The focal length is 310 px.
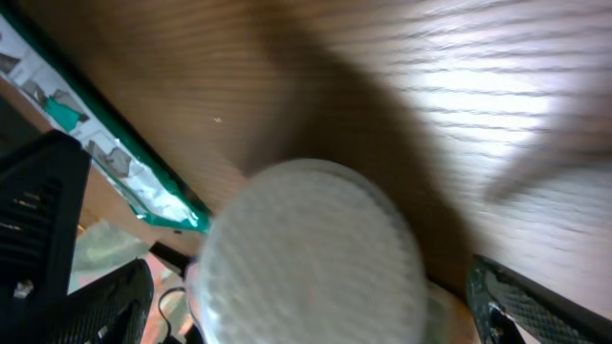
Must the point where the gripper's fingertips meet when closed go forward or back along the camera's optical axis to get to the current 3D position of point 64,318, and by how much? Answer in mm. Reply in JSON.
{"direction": "back", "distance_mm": 32}

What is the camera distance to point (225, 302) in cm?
8.9

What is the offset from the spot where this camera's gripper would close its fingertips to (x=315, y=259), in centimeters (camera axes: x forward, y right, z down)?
(0.1, 0.4, -0.8)

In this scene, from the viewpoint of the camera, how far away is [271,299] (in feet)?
0.296

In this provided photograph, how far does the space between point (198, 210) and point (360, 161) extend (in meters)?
0.172

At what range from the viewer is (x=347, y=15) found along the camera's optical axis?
79 millimetres

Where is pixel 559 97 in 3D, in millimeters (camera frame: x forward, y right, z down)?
(67, 56, -16)

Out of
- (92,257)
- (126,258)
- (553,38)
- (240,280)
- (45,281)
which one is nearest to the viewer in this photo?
(553,38)

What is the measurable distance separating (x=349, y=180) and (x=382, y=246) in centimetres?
2.4

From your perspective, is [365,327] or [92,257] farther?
[92,257]

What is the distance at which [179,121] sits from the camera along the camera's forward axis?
0.169 meters

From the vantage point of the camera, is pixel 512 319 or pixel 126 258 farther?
pixel 126 258

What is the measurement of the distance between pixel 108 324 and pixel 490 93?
10.9cm

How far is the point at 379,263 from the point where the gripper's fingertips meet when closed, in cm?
2.5

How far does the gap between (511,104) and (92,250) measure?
39.03 inches

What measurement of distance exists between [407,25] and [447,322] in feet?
0.413

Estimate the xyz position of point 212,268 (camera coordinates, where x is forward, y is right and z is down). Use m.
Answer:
(0.092, -0.027, 0.029)

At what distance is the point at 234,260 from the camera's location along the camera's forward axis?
0.092 m

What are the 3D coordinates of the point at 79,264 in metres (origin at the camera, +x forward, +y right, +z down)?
(0.798, -0.580, 0.243)

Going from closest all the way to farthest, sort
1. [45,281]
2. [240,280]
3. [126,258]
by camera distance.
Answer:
[240,280] → [45,281] → [126,258]

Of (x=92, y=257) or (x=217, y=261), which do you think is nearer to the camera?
(x=217, y=261)

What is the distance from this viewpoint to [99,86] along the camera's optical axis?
192mm

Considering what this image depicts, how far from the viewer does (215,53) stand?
0.378 ft

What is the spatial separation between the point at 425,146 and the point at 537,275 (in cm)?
6.6

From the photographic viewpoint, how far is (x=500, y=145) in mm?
82

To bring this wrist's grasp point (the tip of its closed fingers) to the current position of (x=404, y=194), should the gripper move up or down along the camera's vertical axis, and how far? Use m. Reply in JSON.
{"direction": "up", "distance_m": 0.026}

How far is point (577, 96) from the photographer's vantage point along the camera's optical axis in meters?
0.065
